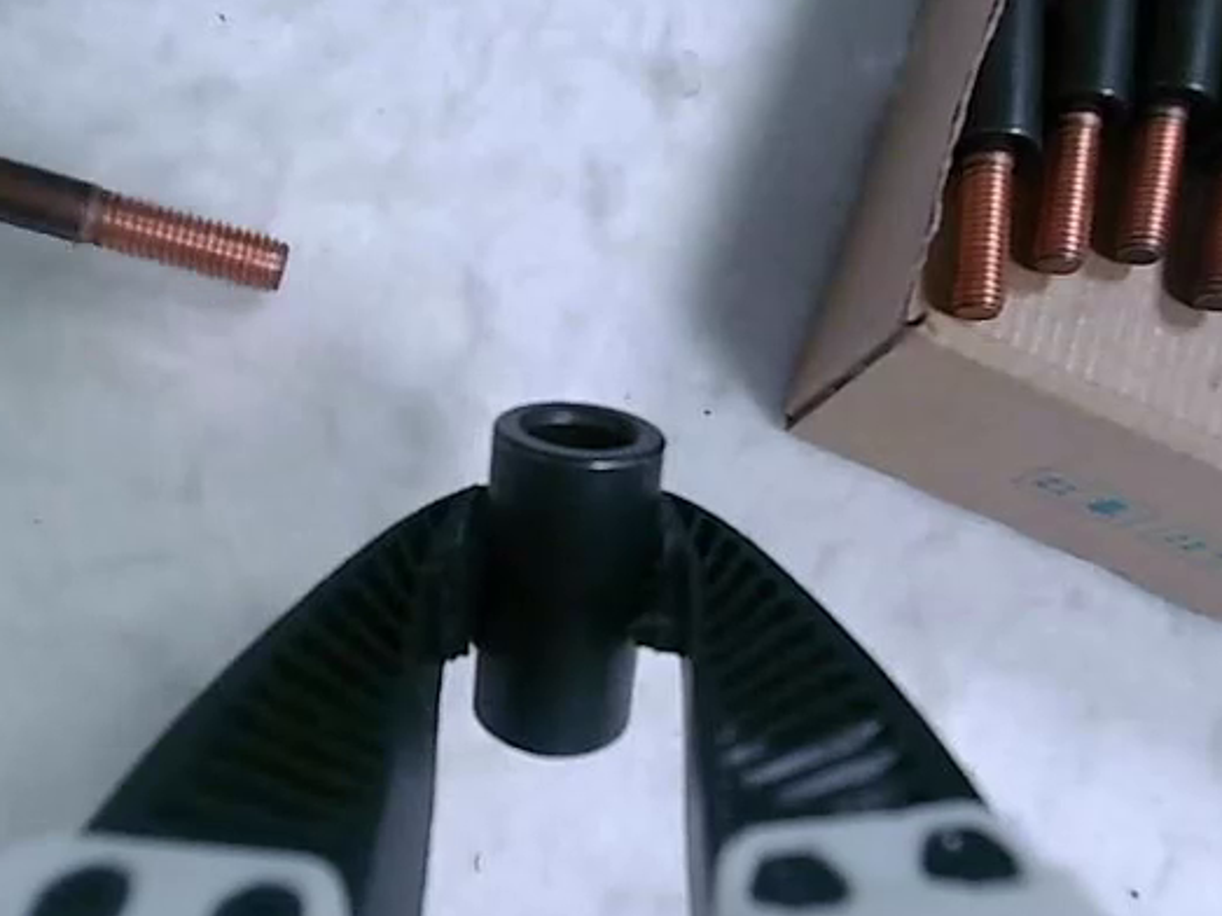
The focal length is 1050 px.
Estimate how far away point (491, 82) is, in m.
0.209
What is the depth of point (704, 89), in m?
0.215
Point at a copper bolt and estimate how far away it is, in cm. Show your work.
Position in the image: (1071, 164)
Endpoints: (1055, 274), (1082, 109)
Size in pixels = √((1082 - 1055)² + (274 - 109)²) = 167 px
Actual size ≈ 3.2 cm
Distance = focal length × actual size / size in pixels = 1050 × 3.2 / 167 = 20.1 cm
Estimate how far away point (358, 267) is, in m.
0.191
